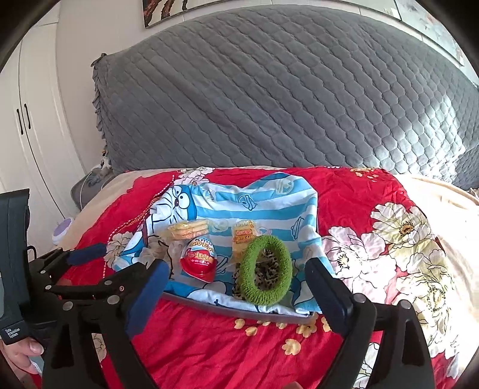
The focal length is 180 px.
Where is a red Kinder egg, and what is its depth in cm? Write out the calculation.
Location: (198, 257)
Opposite edges: (184, 251), (216, 265)
Size in the image = √((216 − 184)² + (265 − 251)²) = 35 px
True size ≈ 5.0 cm
Distance from the camera = focal length × true size ÷ size in the image = 180 × 5.0 ÷ 35 = 25.7 cm
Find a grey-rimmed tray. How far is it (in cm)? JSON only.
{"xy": [239, 309], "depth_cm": 18.5}
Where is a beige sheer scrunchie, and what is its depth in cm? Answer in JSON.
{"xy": [156, 248], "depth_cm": 27.9}
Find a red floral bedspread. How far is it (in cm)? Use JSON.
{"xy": [224, 353], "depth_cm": 16.9}
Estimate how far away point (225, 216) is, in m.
0.363
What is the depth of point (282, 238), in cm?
29.4
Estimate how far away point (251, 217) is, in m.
0.345
